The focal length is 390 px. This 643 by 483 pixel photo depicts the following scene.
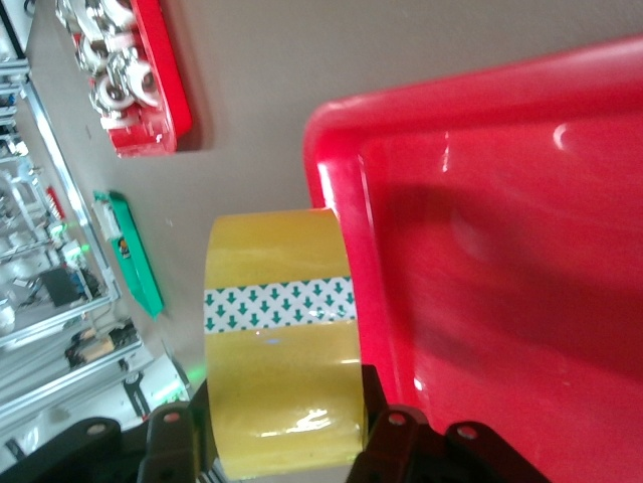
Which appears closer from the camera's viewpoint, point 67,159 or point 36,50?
point 36,50

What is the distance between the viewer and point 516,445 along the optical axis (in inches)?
8.99

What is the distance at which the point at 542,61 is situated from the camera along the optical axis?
0.421 ft

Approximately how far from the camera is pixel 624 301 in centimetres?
15.6

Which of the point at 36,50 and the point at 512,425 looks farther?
the point at 36,50

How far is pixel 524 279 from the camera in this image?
0.186 meters

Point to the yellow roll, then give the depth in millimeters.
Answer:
(281, 353), 126 millimeters

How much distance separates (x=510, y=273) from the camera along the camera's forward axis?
191 mm

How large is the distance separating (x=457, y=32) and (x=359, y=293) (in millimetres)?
166

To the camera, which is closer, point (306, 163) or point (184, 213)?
point (306, 163)

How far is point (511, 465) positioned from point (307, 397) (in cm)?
6.0

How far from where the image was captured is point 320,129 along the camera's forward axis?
0.712 ft

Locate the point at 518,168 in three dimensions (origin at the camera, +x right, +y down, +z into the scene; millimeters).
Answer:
(86, -33, 170)

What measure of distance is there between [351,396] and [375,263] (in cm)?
14.6

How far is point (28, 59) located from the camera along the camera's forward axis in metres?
1.304

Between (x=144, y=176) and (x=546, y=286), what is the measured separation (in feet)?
2.173

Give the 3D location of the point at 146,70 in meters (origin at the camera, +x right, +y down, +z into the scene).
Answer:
(-0.179, -0.173, 0.389)

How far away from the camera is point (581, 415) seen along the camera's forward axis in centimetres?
18.9
